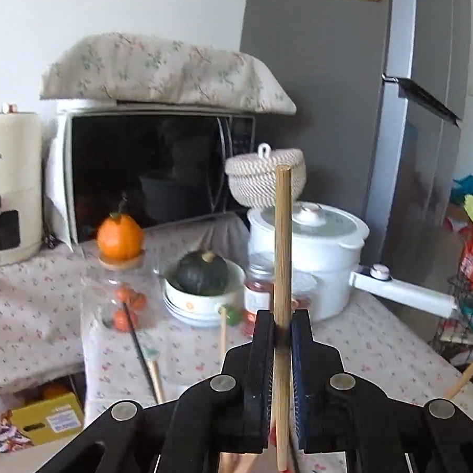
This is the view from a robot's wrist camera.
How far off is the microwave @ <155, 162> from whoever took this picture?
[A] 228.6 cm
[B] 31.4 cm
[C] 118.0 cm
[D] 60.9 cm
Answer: [D] 60.9 cm
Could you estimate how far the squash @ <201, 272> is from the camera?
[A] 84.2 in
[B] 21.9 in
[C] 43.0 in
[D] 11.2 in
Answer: [B] 21.9 in
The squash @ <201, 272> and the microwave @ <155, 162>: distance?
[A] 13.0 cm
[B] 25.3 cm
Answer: [B] 25.3 cm
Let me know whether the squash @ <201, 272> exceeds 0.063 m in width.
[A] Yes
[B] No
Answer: [A] Yes
